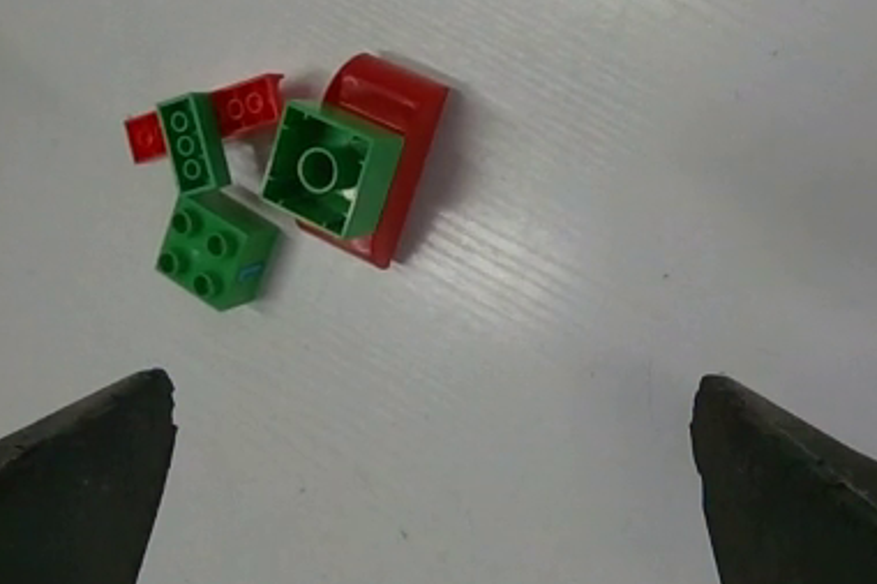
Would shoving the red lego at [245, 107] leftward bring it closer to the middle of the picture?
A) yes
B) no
B) no
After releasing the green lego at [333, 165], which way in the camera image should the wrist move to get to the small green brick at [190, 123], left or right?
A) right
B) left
B) left
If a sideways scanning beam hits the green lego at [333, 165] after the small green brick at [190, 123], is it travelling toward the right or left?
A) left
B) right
B) right
